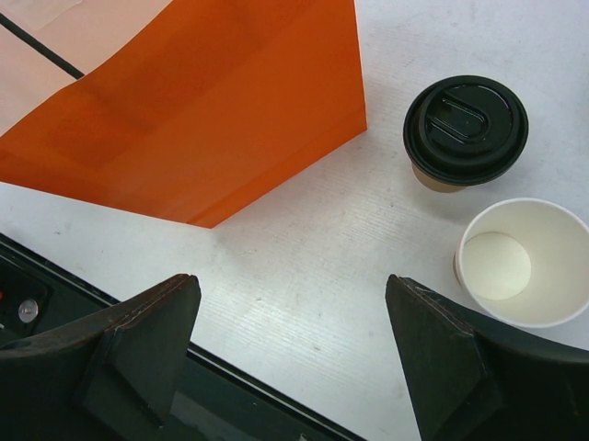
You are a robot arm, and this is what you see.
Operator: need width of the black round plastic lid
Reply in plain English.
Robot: Maybe 87 millimeters.
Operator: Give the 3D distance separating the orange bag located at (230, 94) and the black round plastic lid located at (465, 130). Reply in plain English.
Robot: Somewhere around 173 millimeters.
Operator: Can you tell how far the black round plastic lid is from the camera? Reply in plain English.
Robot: It's roughly 266 millimeters from the lens.
